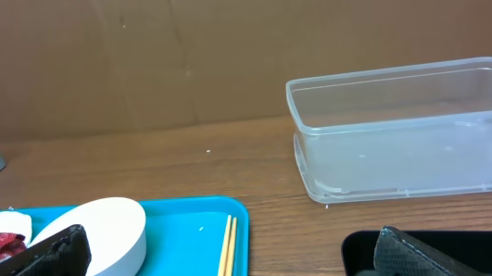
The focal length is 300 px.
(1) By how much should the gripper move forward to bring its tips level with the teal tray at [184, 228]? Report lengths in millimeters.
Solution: ~210 millimeters
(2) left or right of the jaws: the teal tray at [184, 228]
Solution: Left
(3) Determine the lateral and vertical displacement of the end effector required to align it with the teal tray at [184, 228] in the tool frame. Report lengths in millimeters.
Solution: Left 57 millimeters, then down 187 millimeters
